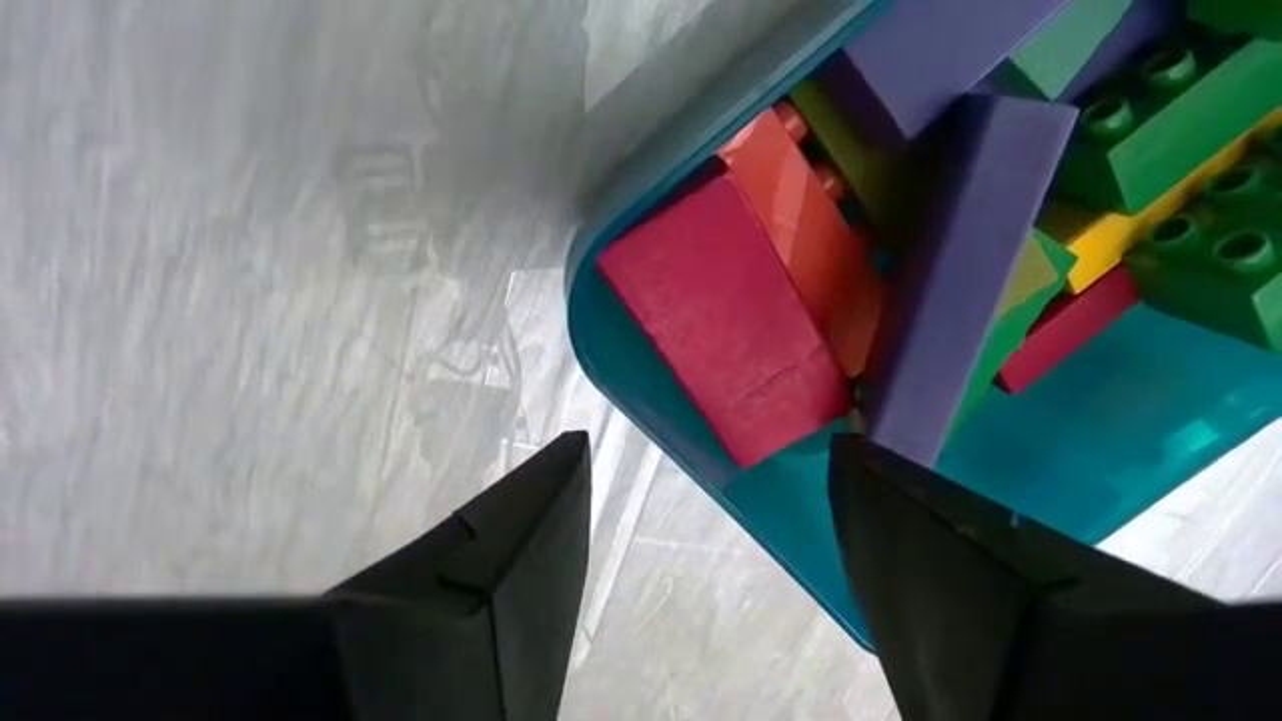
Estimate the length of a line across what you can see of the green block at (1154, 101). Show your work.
True size ≈ 2.7 cm
Edges: (1128, 67), (1200, 163)
Apparent size = sqrt((1200 - 1128)^2 + (163 - 67)^2) = 120 px
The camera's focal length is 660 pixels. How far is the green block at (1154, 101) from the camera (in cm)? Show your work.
Distance = focal length * true size / apparent size = 660 * 2.7 / 120 = 14.9 cm
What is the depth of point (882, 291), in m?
0.143
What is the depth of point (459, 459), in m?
0.186
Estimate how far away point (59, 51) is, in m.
0.133
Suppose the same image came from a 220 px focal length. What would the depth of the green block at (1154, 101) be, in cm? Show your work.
Distance = focal length * true size / apparent size = 220 * 2.7 / 120 = 5.0 cm
